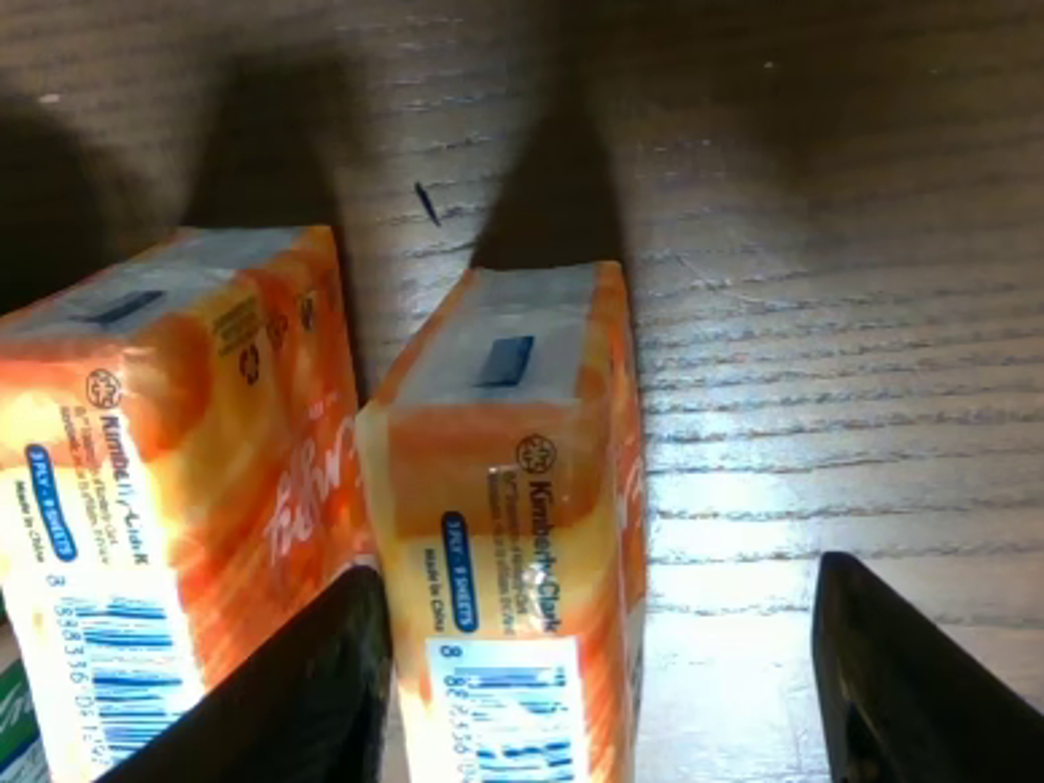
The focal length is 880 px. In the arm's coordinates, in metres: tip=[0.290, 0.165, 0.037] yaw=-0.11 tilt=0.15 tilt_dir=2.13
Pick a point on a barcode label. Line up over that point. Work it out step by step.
Barcode label: at (504, 684)
Where the gripper would land: (582, 639)
Offset right in the picture ≈ -0.009 m
Offset up in the picture ≈ -0.005 m
Picture right, in the arm's axes = (cos(yaw), sin(yaw)) = (cos(-0.11), sin(-0.11)) = (0.994, -0.110)
Picture up, in the arm's axes = (-sin(yaw), cos(yaw)) = (0.110, 0.994)
Move = offset right · picture right + offset up · picture up = -0.009 · (0.994, -0.110) + (-0.005) · (0.110, 0.994) = (-0.009, -0.004) m
Target = tip + move = (0.290, 0.165) + (-0.009, -0.004) = (0.281, 0.161) m
Distance to move = √((-0.009)² + (-0.004)²) = 0.010 m
Lined up before moving (within 0.02 m)? 0.010 < 0.02, so yes
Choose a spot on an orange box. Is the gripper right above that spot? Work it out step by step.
Orange box: at (152, 402)
Where the gripper would land: (582, 639)
Offset right in the picture ≈ -0.045 m
Offset up in the picture ≈ 0.026 m
Picture right, in the arm's axes = (cos(yaw), sin(yaw)) = (cos(-0.11), sin(-0.11)) = (0.994, -0.110)
Picture up, in the arm's axes = (-sin(yaw), cos(yaw)) = (0.110, 0.994)
Move = offset right · picture right + offset up · picture up = -0.045 · (0.994, -0.110) + 0.026 · (0.110, 0.994) = (-0.042, 0.031) m
Target = tip + move = (0.290, 0.165) + (-0.042, 0.031) = (0.248, 0.196) m
Distance to move = √((-0.042)² + 0.031²) = 0.052 m
Lined up (within 0.02 m)? 0.052 ≥ 0.02, so no
